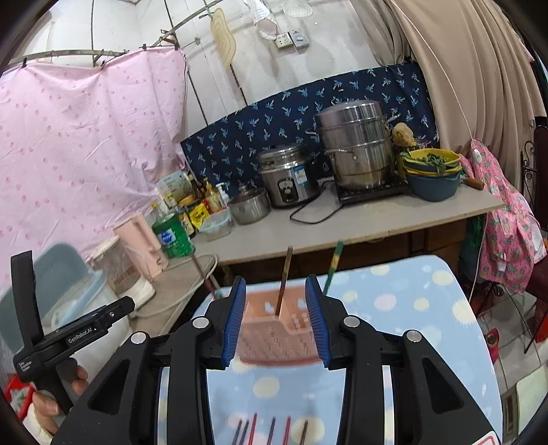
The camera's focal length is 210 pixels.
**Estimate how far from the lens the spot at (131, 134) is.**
0.819 meters

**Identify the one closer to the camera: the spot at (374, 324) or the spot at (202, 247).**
The spot at (374, 324)

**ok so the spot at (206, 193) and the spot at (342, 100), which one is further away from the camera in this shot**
The spot at (206, 193)

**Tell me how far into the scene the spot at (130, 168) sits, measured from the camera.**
0.817 meters

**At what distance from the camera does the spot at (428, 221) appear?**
0.508 meters

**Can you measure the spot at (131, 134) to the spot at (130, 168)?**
0.197 meters

